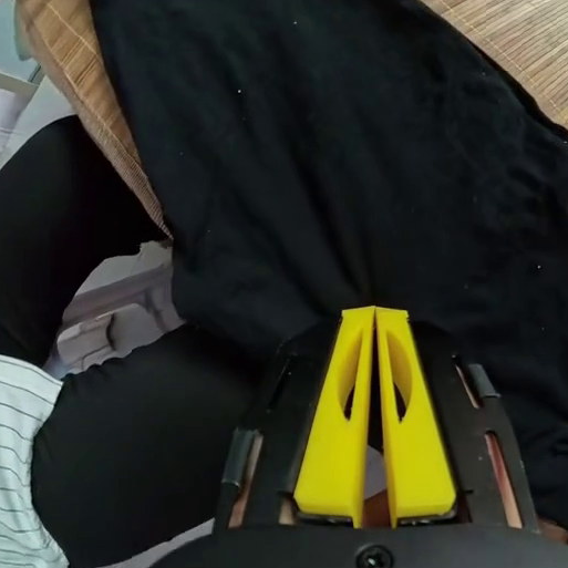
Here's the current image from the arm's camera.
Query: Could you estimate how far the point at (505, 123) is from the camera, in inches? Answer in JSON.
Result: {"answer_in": 6.2}
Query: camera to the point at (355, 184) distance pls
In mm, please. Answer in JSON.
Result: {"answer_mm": 188}
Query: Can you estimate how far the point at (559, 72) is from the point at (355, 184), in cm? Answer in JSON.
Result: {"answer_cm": 20.6}
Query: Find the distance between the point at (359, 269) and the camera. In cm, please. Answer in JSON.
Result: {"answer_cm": 19.1}
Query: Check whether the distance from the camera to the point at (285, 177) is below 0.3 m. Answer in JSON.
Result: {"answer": true}
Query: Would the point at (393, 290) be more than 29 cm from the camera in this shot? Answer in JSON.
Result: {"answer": false}
